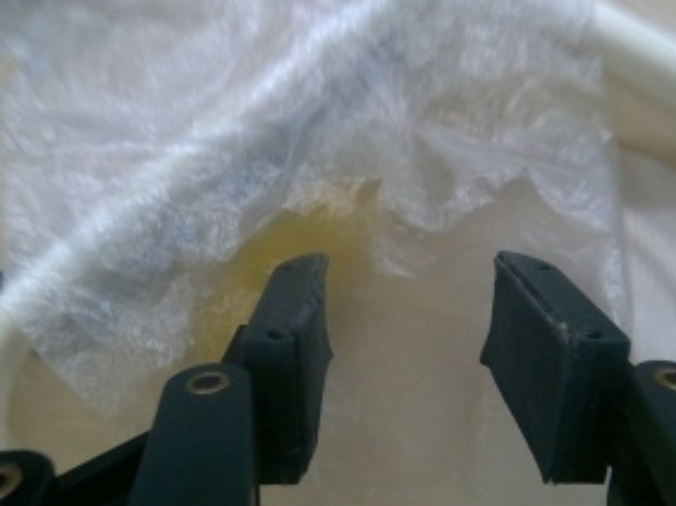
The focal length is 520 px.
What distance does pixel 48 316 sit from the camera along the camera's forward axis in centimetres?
11.0

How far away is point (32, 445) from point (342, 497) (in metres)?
0.14

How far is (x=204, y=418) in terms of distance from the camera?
0.204 ft

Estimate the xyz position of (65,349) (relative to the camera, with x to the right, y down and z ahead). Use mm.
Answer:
(-60, 21, 117)

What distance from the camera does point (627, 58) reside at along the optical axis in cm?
10.9

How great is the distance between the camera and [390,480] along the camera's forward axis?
0.687 feet

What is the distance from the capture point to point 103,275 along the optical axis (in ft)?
0.38

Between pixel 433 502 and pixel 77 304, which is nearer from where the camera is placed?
pixel 77 304

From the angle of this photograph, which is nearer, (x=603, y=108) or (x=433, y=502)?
(x=603, y=108)

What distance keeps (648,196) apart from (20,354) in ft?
0.47

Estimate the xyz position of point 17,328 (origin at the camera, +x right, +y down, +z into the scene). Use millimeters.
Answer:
(-64, 15, 106)

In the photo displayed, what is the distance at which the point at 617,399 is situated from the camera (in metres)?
0.07

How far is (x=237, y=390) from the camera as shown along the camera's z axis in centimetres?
6.7

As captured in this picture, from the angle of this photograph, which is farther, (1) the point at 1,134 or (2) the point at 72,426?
(1) the point at 1,134

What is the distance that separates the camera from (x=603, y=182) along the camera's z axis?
114 millimetres

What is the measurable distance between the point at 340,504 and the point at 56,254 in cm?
15.9

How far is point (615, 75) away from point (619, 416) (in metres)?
0.08

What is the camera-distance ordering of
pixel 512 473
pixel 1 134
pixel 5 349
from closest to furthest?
pixel 5 349
pixel 512 473
pixel 1 134

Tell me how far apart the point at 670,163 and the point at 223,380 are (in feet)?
0.36

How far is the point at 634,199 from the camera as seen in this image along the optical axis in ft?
0.41

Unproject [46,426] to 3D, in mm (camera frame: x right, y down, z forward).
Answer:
(-63, 37, 114)

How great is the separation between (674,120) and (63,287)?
0.14 meters

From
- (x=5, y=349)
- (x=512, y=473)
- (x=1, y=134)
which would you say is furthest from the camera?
(x=1, y=134)
